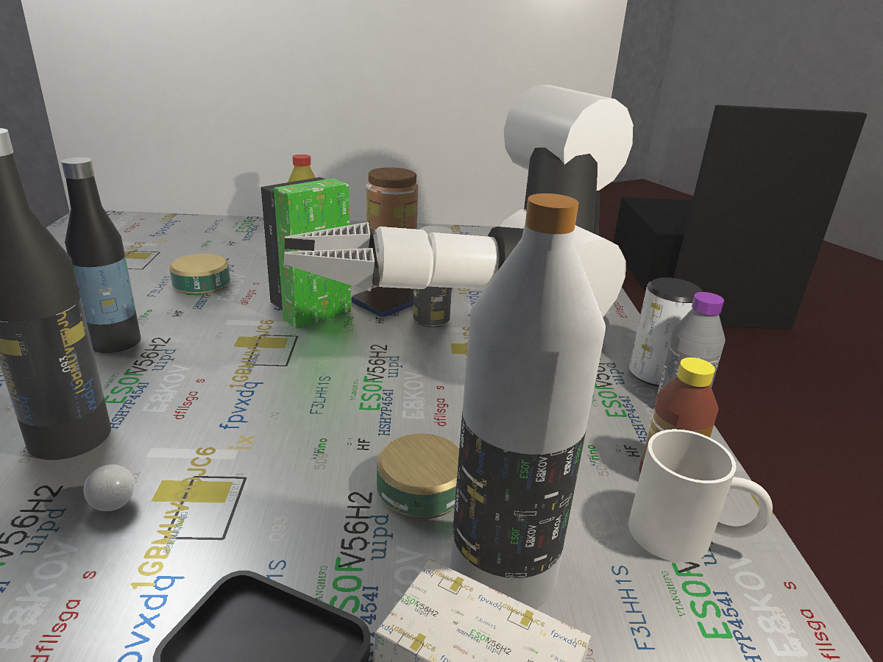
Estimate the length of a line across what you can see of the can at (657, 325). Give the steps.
Real size ≈ 13.1 cm
Edges: (634, 376), (679, 278)
Size in pixels = √((679 − 634)² + (376 − 278)²) = 108 px
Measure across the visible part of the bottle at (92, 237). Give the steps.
Real size ≈ 23.5 cm
Edges: (74, 157), (118, 351)
Size in pixels = √((118 − 74)² + (351 − 157)²) = 199 px
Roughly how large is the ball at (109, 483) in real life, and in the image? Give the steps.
Real size ≈ 3.8 cm
Edges: (109, 465), (109, 510)
Size in pixels = 510 − 465 = 45 px
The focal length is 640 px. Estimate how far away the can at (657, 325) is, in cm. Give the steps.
Distance = focal length × real size / size in pixels = 640 × 13.1 / 108 = 77.6 cm
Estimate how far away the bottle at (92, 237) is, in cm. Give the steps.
Distance = focal length × real size / size in pixels = 640 × 23.5 / 199 = 75.6 cm
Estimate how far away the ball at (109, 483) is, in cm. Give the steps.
Distance = focal length × real size / size in pixels = 640 × 3.8 / 45 = 54.0 cm
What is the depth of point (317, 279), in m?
0.865
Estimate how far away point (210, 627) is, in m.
0.461
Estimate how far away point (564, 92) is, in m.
0.721
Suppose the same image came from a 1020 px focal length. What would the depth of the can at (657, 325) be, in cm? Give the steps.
Distance = focal length × real size / size in pixels = 1020 × 13.1 / 108 = 123.7 cm
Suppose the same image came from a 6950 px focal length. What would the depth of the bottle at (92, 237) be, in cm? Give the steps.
Distance = focal length × real size / size in pixels = 6950 × 23.5 / 199 = 820.7 cm
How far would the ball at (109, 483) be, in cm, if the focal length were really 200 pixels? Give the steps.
Distance = focal length × real size / size in pixels = 200 × 3.8 / 45 = 16.9 cm
